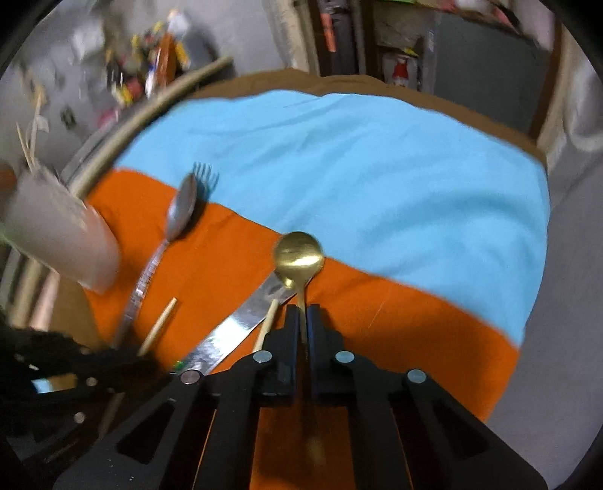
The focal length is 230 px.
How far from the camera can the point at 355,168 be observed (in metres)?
0.15

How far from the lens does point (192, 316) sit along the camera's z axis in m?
0.14

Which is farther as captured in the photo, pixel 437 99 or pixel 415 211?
pixel 437 99

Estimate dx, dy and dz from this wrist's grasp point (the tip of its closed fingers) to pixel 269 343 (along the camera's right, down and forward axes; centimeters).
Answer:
(-1.4, 0.2, -3.7)

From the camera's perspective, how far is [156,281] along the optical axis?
15.3cm

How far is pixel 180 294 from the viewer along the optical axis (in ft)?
0.47

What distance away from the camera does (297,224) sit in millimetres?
146

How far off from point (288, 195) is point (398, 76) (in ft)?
4.73

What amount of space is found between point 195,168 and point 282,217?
0.11 meters

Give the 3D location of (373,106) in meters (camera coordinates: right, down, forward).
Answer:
(0.063, -0.122, 0.160)

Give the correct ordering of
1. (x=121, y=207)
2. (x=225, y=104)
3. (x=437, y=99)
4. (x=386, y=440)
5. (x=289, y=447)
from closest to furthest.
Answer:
(x=386, y=440), (x=289, y=447), (x=437, y=99), (x=121, y=207), (x=225, y=104)

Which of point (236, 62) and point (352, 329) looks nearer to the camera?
point (352, 329)

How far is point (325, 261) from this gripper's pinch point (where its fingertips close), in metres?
0.04

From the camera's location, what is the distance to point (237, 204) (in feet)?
0.54

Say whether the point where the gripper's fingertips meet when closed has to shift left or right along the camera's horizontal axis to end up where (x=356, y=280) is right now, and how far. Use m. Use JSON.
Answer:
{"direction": "right", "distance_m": 0.031}

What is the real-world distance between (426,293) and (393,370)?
46 millimetres

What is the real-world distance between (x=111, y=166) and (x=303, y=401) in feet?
1.92

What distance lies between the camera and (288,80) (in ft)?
0.78

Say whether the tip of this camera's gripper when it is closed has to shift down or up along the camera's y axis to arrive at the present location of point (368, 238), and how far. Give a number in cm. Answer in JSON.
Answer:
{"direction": "up", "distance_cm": 4.5}

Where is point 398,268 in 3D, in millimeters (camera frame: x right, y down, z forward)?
(57, 10, 123)

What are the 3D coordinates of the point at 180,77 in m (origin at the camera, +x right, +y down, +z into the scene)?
(-0.377, -0.555, 0.508)

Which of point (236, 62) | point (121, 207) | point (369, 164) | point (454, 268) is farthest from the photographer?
point (236, 62)

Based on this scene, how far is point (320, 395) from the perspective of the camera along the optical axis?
0.07 meters

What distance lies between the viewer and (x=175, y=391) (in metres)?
0.06

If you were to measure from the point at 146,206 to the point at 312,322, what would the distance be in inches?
7.70

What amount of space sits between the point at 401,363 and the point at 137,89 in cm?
97.7

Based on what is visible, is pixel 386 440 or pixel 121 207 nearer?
pixel 386 440
